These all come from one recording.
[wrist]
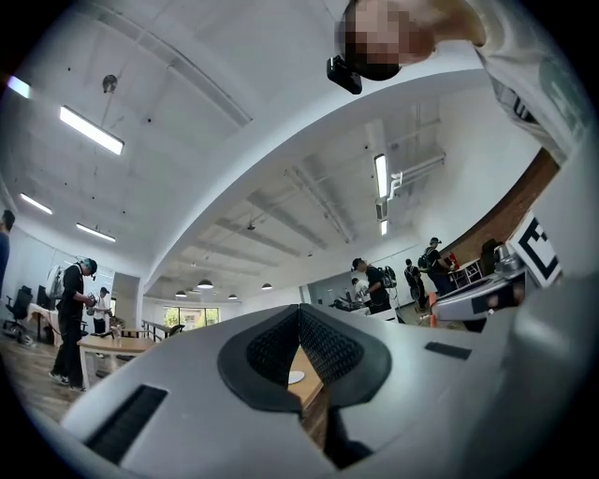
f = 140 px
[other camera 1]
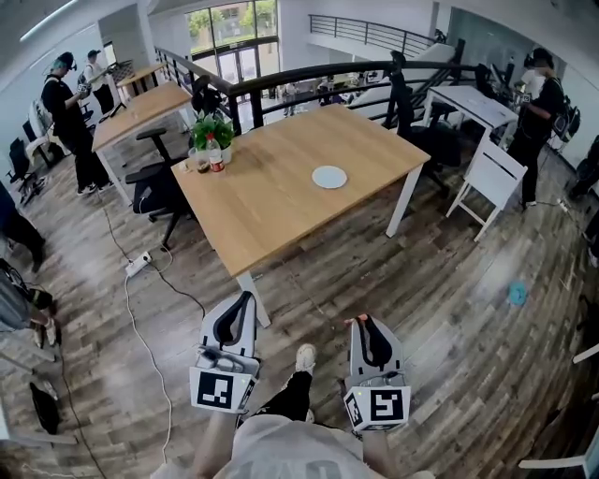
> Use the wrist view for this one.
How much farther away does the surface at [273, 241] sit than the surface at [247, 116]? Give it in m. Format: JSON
{"answer_m": 3.93}
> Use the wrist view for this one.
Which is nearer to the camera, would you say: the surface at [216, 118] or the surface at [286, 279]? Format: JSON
{"answer": "surface at [216, 118]"}
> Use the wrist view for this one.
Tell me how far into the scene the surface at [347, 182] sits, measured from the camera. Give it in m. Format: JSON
{"answer_m": 3.22}
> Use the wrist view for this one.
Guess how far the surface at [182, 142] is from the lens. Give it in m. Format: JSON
{"answer_m": 1.75}
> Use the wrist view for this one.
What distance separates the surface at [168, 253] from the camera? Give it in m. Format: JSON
{"answer_m": 1.88}
